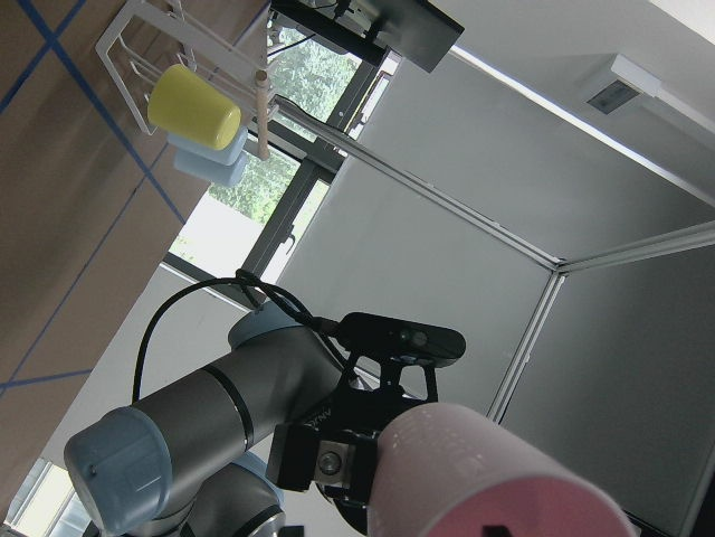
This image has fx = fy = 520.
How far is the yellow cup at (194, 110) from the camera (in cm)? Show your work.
Physical size ≈ 6.7 cm
Opposite edges: (182, 136), (208, 83)
Size in pixels = √((208 - 182)² + (136 - 83)²) = 59 px
Distance = focal length · physical size / size in pixels = 520 · 6.7 / 59 = 59.1 cm
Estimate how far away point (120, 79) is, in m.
0.620
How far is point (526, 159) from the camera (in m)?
2.851
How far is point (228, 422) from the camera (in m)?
0.395
